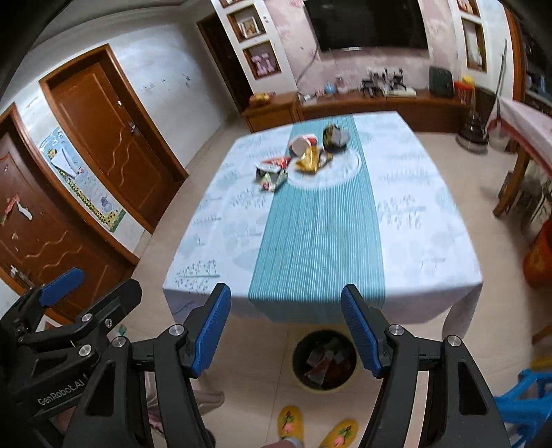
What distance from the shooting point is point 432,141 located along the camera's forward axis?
162.1 cm

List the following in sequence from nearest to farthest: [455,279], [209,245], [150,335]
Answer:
[455,279] → [209,245] → [150,335]

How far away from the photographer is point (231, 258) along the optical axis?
1.401ft

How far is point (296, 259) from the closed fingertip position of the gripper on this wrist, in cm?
26.5

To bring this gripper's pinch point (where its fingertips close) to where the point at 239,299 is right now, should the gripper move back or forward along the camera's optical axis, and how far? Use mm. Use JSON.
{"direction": "forward", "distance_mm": 248}

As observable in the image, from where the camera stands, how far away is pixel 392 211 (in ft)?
1.320

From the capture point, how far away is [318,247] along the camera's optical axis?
39.7 centimetres

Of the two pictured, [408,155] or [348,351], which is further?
[348,351]

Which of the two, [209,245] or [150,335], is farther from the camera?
[150,335]

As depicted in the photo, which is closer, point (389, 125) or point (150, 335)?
point (389, 125)

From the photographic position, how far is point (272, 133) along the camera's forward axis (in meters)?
0.717

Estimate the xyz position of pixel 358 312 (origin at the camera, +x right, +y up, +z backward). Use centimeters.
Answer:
(3.4, -3.8, -8.9)

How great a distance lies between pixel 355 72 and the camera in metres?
1.772

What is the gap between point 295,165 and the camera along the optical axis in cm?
56.4

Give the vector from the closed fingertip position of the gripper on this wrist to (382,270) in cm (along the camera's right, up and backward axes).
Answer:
(16.9, -3.2, -20.9)

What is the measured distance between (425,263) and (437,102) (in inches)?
85.37

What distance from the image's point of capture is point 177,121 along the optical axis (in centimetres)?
237.6

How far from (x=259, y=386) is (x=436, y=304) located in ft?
2.968

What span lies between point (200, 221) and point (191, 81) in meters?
3.242

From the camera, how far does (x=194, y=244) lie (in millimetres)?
477

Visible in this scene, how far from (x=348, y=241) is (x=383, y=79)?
7.489ft

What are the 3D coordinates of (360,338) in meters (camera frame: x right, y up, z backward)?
(0.034, -0.049, -0.083)

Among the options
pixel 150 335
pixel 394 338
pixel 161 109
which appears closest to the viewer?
pixel 394 338

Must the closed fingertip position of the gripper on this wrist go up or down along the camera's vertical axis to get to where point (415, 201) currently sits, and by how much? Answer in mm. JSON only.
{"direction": "up", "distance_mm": 103}

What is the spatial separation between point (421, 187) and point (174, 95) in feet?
10.248

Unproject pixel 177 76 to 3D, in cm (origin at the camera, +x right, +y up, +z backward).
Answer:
(-154.7, 223.1, -214.1)

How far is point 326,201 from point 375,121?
17.54 inches
